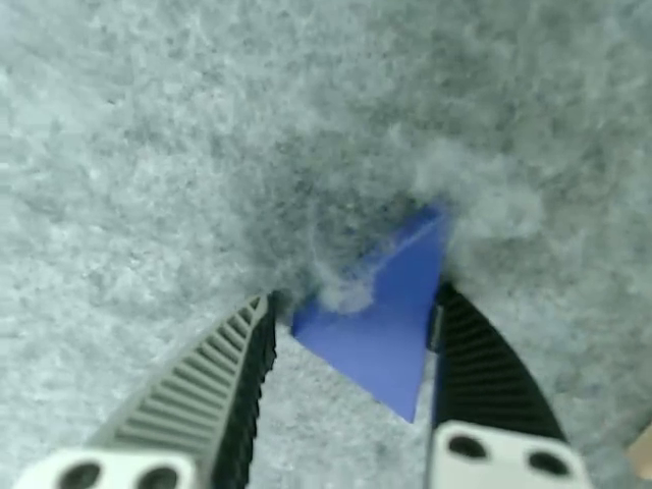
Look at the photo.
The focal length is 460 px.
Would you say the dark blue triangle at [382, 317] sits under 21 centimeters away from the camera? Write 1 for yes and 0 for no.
1
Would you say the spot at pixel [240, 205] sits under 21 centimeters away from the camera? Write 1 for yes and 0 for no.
1
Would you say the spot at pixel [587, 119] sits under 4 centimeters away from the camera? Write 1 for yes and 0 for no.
0
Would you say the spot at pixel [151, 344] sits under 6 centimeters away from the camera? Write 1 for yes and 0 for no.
0
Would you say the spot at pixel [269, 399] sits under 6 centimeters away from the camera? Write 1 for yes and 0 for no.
0
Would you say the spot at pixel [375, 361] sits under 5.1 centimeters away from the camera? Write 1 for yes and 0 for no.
0
